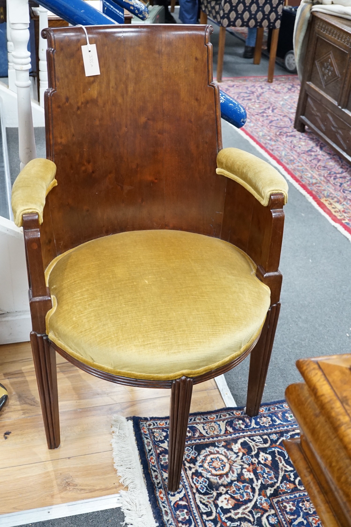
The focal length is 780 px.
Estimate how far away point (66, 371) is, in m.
2.265
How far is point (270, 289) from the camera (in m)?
1.911
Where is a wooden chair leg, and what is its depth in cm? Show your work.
Position in the image: (47, 386)
Edges: (40, 334), (54, 447)
Size in the image = √((54 - 40)² + (447 - 334)²) = 114 px
True size ≈ 27.6 cm
Distance = focal length × true size / size in the image = 780 × 27.6 / 114 = 188.8 cm
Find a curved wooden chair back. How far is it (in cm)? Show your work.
Position in the image: (132, 134)
Edges: (119, 231), (145, 27)
Size in the image = √((145 - 119)² + (231 - 27)²) = 206 px
True size ≈ 52.5 cm
Distance = focal length × true size / size in the image = 780 × 52.5 / 206 = 198.8 cm
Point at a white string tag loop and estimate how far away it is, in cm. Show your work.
Position in the image: (89, 57)
Edges: (83, 26), (93, 75)
Size in the image = √((93 - 83)² + (75 - 26)²) = 50 px
True size ≈ 12.2 cm
Distance = focal length × true size / size in the image = 780 × 12.2 / 50 = 190.3 cm
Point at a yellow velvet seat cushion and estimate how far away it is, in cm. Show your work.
Position in the image: (156, 303)
Edges: (53, 303), (269, 303)
Size in the image = 269 - 53 = 216 px
True size ≈ 49.2 cm
Distance = focal length × true size / size in the image = 780 × 49.2 / 216 = 177.7 cm
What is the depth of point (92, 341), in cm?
169.9
